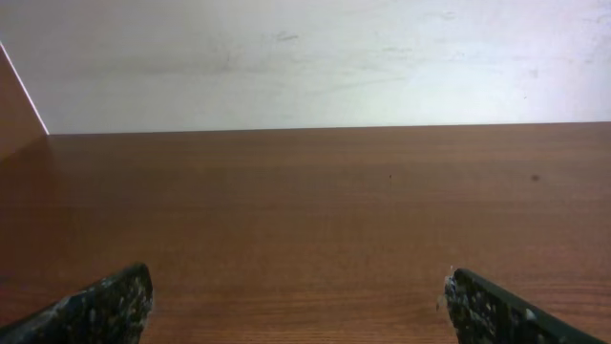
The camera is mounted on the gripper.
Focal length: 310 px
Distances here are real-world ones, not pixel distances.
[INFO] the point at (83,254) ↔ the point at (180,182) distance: 160 millimeters
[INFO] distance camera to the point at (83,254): 348 millimeters
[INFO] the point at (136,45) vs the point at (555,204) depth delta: 173 millimeters
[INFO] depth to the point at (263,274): 314 millimeters
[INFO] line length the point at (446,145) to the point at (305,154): 248 millimeters
